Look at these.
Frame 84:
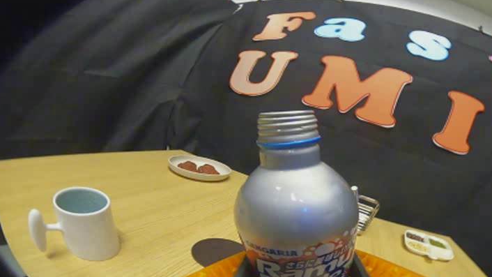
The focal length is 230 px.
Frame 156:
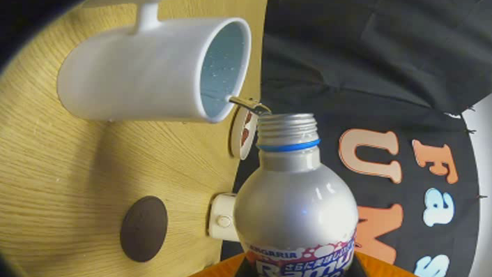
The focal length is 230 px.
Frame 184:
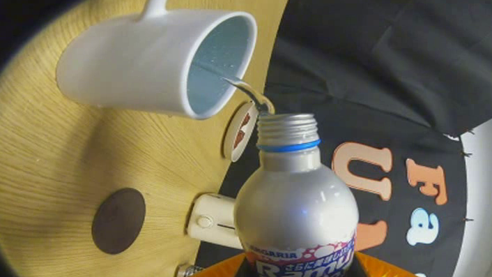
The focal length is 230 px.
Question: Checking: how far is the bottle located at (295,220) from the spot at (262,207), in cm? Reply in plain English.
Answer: The segment joining the bottle located at (295,220) and the spot at (262,207) has a length of 1.6 cm.

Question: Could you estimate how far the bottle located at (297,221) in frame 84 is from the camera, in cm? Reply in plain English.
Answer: The bottle located at (297,221) in frame 84 lies at roughly 8.6 cm from the camera.

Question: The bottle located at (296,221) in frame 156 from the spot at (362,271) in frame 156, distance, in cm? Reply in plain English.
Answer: The direct distance between the bottle located at (296,221) in frame 156 and the spot at (362,271) in frame 156 works out to 5.7 cm.

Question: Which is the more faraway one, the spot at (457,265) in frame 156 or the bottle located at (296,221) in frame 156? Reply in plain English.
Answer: Depth comparison of the spot at (457,265) in frame 156 and the bottle located at (296,221) in frame 156: the farther is the spot at (457,265) in frame 156.

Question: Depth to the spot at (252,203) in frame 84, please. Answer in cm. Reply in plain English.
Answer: The spot at (252,203) in frame 84 lies at roughly 9.9 cm from the camera.

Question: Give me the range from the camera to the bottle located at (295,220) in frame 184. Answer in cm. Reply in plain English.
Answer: The bottle located at (295,220) in frame 184 is at a depth of 8.7 cm.

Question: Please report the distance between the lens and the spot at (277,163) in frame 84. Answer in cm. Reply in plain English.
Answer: From the lens, the spot at (277,163) in frame 84 is about 10.0 cm away.

